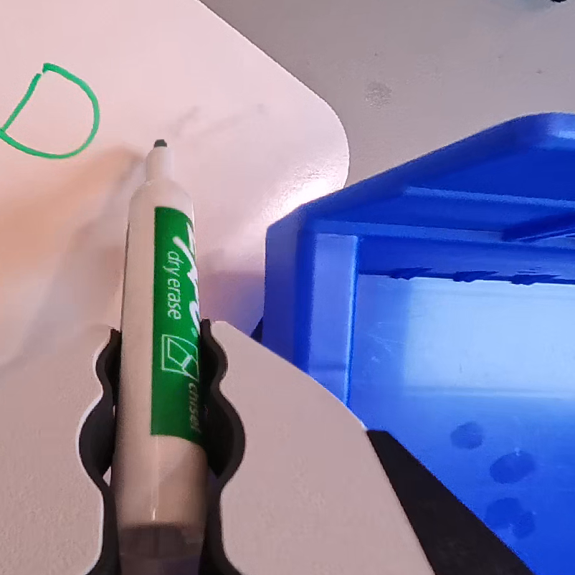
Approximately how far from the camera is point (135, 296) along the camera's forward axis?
119 mm

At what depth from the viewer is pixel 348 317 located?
0.487 ft

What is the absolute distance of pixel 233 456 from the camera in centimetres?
8.8

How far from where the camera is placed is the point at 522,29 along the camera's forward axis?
23.4cm

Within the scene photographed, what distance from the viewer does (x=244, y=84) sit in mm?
193

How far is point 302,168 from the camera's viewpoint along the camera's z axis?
0.199 m

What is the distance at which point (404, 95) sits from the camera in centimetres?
21.6

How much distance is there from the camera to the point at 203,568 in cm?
7.9
